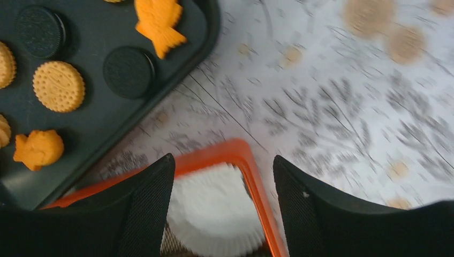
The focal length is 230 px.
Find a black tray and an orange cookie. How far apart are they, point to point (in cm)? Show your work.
Black tray: pixel (93, 127), depth ≈ 23.3 cm
Orange cookie: pixel (59, 85), depth ≈ 21.6 cm
Gap in the image plane ≈ 4.6 cm
Depth gap = 23.3 - 21.6 = 1.7 cm
Total distance = √(gap in the image plane² + depth gap²) = √(4.6² + 1.7²) = 4.9 cm
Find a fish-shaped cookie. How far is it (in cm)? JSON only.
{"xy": [159, 13], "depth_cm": 18.8}
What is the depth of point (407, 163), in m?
0.200
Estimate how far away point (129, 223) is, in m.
0.081
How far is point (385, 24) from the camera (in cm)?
18.3
